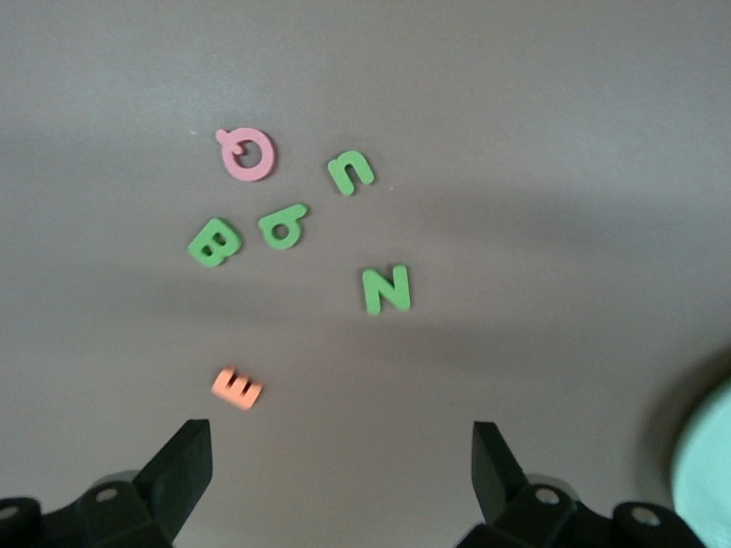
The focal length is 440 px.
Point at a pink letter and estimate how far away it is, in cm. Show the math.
Location: (232, 139)
Endpoints: (222, 154), (274, 154)
Apparent size = 274 - 222 = 52 px
Real size ~ 3.3 cm
Depth = focal length * real size / apparent size = 440 * 3.3 / 52 = 27.9 cm
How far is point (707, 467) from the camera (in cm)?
33.8
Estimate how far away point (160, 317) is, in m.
0.316
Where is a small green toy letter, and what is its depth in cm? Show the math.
Location: (377, 288)
Endpoints: (364, 292), (408, 287)
Apparent size = sqrt((408 - 364)**2 + (292 - 287)**2) = 44 px
Real size ~ 3.0 cm
Depth = focal length * real size / apparent size = 440 * 3.0 / 44 = 30.0 cm
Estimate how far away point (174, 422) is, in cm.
34.0
